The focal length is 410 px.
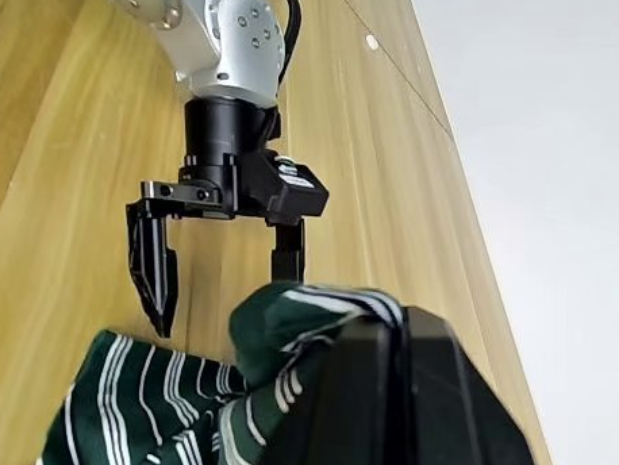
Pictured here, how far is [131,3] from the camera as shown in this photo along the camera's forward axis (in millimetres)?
277

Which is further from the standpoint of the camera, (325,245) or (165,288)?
(325,245)

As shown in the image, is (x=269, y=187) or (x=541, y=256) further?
(x=541, y=256)

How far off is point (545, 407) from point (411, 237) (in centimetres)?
39.2

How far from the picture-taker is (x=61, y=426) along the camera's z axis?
0.220m

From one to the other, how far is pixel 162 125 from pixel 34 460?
0.850 ft

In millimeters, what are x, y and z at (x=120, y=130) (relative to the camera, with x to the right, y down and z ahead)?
(-140, -75, 341)

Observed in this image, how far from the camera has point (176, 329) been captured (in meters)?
0.294

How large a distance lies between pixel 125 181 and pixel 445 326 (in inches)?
11.81

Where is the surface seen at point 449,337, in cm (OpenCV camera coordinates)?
(2.6, 1.9, 7.2)

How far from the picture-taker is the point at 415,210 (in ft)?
2.029

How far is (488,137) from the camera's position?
2.668ft

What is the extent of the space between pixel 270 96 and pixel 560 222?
62.4 centimetres

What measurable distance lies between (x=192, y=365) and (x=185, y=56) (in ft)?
0.638

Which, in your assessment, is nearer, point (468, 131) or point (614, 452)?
point (614, 452)

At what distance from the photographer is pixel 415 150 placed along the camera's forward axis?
73.4cm

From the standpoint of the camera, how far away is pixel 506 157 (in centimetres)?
78.0

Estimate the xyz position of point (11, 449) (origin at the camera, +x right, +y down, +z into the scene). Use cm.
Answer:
(-14.7, 10.7, 20.7)

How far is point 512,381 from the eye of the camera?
628 millimetres

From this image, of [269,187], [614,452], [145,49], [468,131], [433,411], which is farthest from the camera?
[468,131]

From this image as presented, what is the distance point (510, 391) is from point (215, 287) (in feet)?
1.728

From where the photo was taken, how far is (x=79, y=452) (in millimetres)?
215

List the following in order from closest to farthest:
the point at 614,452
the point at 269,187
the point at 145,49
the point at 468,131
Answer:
the point at 269,187 < the point at 145,49 < the point at 614,452 < the point at 468,131
